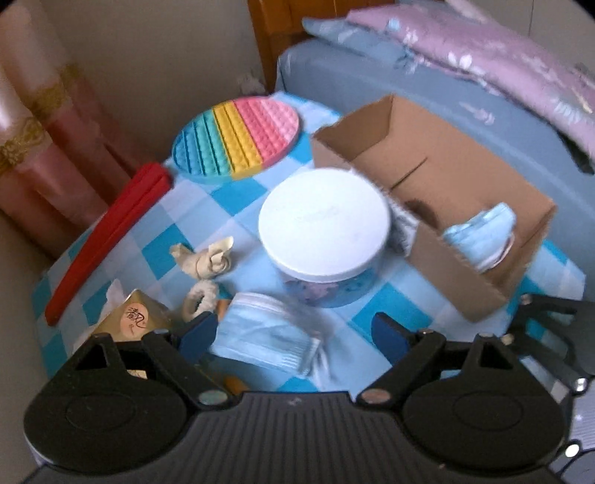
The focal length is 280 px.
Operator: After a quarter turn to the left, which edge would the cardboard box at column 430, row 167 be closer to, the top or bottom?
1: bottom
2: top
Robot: 2
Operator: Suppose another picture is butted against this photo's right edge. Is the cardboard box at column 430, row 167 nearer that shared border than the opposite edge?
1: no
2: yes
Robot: 2
